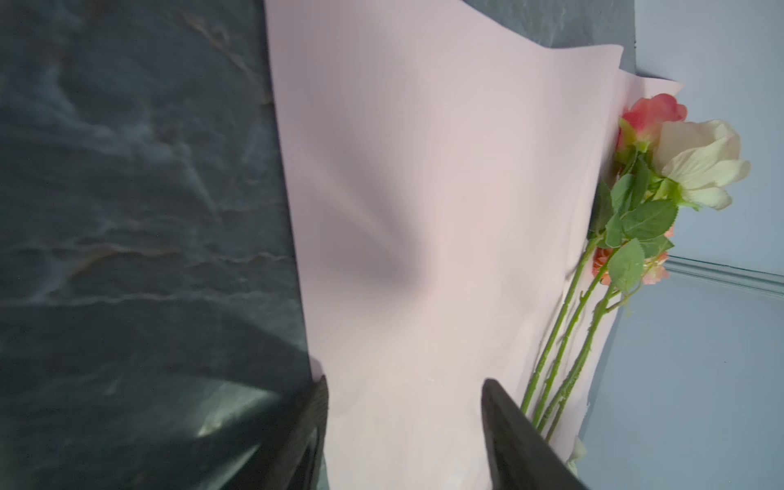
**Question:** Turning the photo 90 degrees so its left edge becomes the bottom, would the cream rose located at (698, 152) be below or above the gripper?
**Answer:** above

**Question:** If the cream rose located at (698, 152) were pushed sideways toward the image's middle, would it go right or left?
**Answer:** left

